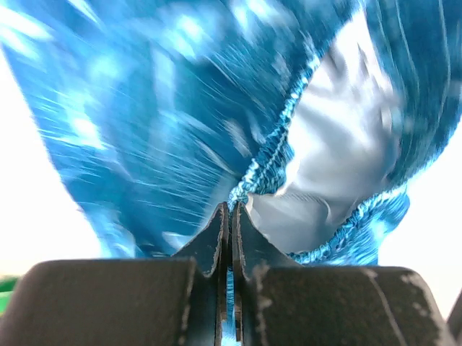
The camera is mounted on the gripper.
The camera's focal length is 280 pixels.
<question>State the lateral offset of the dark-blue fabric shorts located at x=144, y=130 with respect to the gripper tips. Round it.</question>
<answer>Left by 6 cm.</answer>
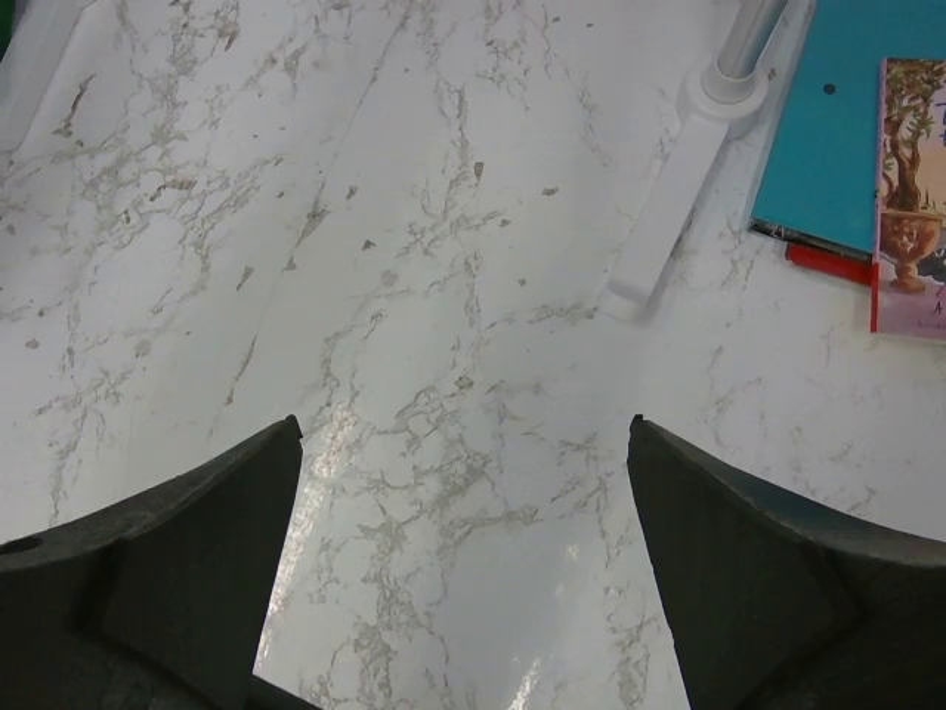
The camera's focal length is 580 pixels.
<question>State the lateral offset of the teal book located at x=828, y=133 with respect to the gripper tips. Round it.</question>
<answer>Right by 25 cm.</answer>
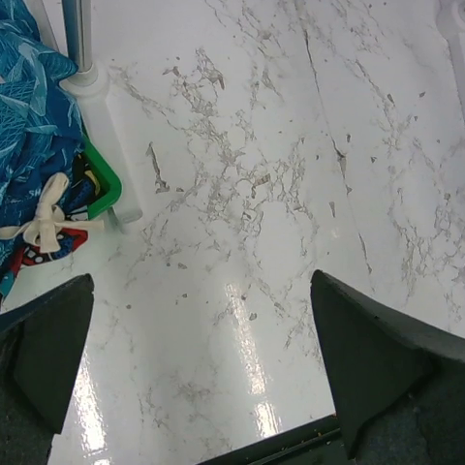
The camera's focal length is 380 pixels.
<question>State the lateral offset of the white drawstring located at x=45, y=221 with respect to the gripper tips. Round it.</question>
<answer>Left by 14 cm.</answer>
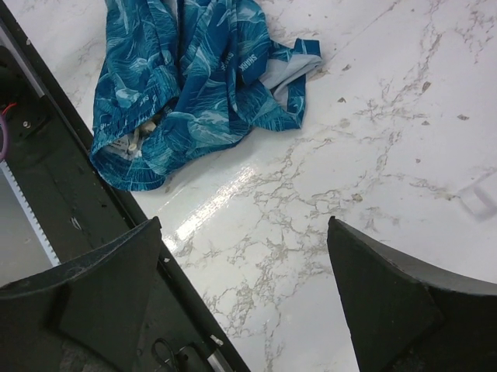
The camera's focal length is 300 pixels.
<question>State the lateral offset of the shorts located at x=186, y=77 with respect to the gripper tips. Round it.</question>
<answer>Left by 7 cm.</answer>
